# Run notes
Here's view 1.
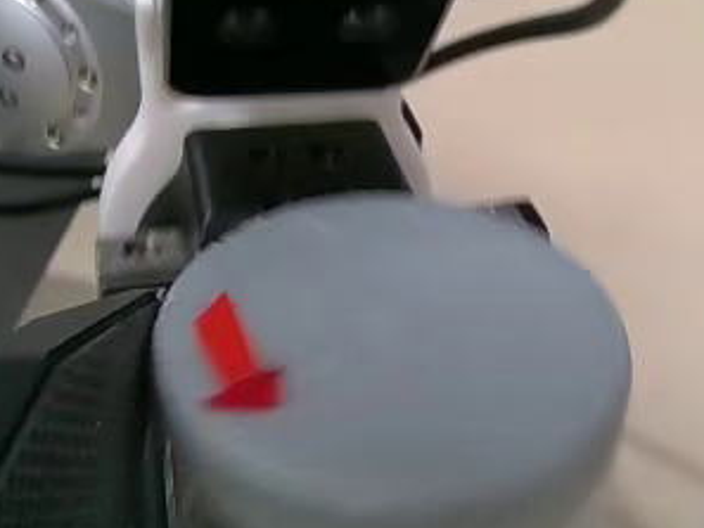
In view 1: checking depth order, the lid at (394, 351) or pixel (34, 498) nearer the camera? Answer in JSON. {"answer": "pixel (34, 498)"}
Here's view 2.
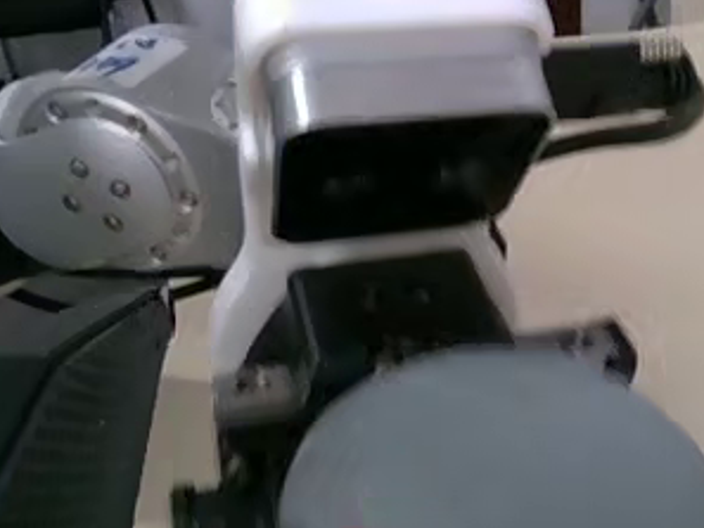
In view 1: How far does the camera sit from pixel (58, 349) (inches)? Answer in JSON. {"answer_in": 3.0}
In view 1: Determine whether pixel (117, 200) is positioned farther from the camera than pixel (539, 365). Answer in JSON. {"answer": true}
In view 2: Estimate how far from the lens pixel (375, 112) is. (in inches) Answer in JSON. {"answer_in": 4.9}
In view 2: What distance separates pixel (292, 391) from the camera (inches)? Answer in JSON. {"answer_in": 6.0}
